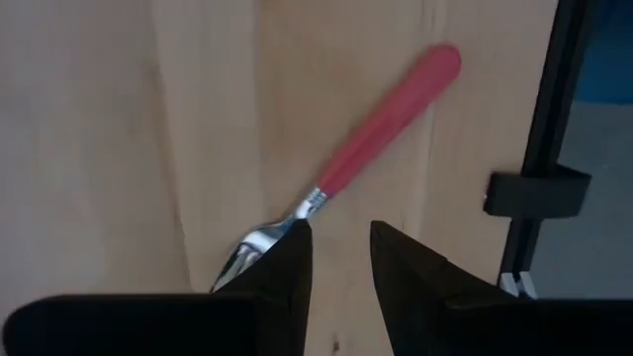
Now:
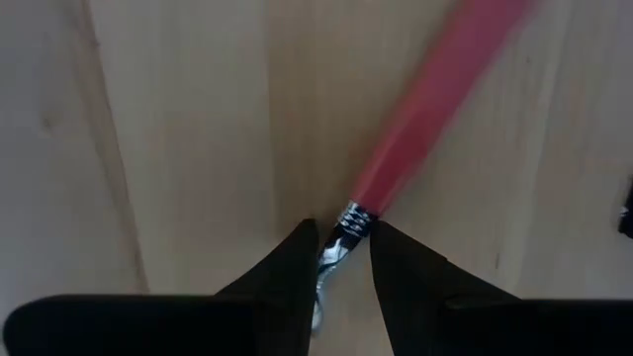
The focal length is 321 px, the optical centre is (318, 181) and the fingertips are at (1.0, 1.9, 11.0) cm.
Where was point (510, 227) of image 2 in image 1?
[412, 207]
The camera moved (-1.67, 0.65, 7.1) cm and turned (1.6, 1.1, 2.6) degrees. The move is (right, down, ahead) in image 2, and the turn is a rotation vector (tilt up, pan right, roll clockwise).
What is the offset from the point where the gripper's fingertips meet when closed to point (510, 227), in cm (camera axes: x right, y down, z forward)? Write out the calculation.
In image 1: (412, 207)
Lens distortion: small
Corrected for the turn = (412, 207) rotated by (-1.6, -1.1, -2.6) degrees = (407, 212)
Parallax in x = 407 − 510 = -103 px
Pixels from centre = 407 − 318 = 89 px
Depth = (focal length × move right − pixels from centre × move ahead) ÷ parallax = (321 × (-1.67) − 89 × 7.1) ÷ (-103) = (-536.07 − 631.9) ÷ (-103) = -1167.97 ÷ (-103) = 11.3 cm
Right of the camera = (x − centre x) × depth ÷ focal length = (510 − 318) × 11.3 ÷ 321 = 6.8 cm
Down from the camera = (y − centre y) × depth ÷ focal length = (227 − 181) × 11.3 ÷ 321 = 1.6 cm
Offset = (right, down, depth) − fingertips = (6.8, 1.6, 11.3) − (1.0, 1.9, 11.0) = (5.8, -0.3, 0.3) cm
Between the fingers? no
